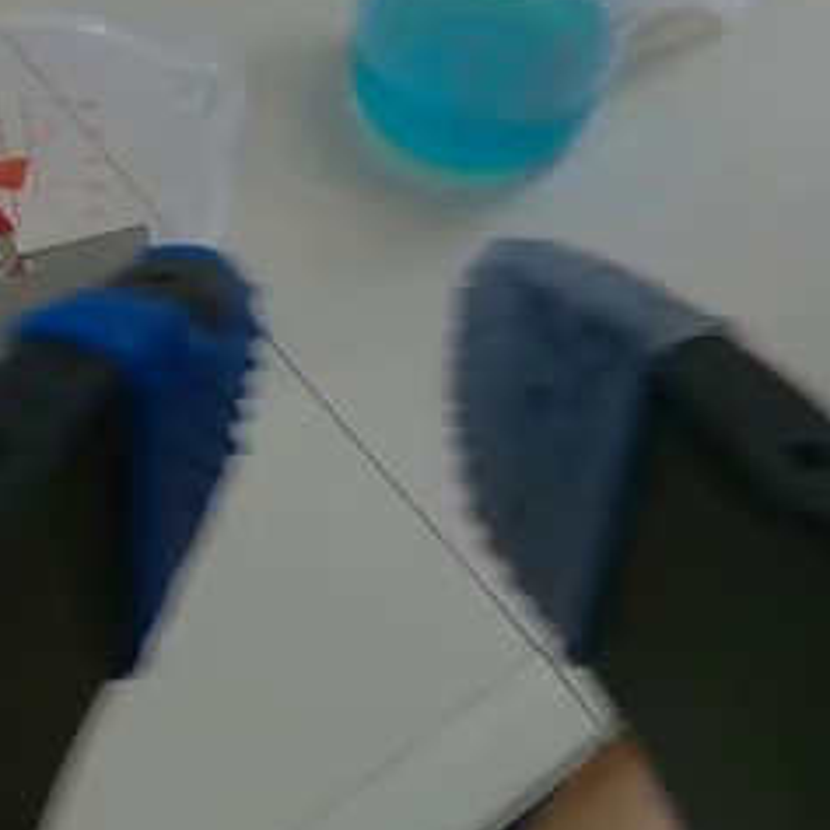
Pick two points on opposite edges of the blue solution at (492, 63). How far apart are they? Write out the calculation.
Real size ~ 7.3 cm
Edge pixels: (356, 29), (601, 90)
Size in pixels = sqrt((601 - 356)**2 + (90 - 29)**2) = 252 px
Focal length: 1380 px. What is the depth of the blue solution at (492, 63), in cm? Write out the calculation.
Distance from the camera = focal length * real size / size in pixels = 1380 * 7.3 / 252 = 40.0 cm
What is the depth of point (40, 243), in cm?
37.1
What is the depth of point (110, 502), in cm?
11.8
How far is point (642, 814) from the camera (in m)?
0.517
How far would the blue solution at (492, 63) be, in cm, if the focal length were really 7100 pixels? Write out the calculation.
Distance from the camera = focal length * real size / size in pixels = 7100 * 7.3 / 252 = 205.7 cm
